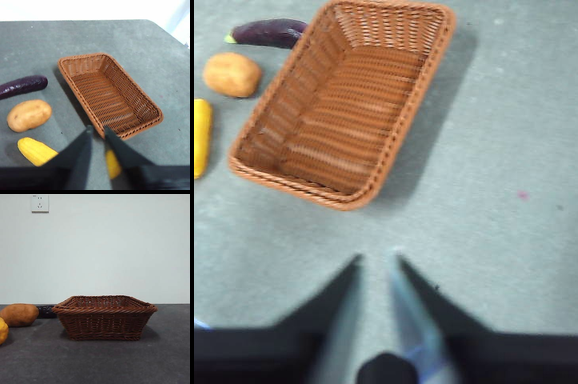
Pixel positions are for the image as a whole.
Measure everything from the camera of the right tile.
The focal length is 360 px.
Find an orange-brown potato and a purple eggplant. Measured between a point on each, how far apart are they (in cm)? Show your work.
Orange-brown potato: at (232, 74), depth ≈ 50.2 cm
Purple eggplant: at (268, 31), depth ≈ 54.8 cm
Difference in the image plane ≈ 8.8 cm
Depth difference = 54.8 − 50.2 = 4.6 cm
Straight-line distance = √(difference in the image plane² + depth difference²) = √(8.8² + 4.6²) = 9.9 cm
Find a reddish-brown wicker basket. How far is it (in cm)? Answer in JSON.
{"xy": [345, 103], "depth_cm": 47.7}
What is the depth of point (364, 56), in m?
0.507
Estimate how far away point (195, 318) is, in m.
0.398
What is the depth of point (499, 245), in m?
0.362
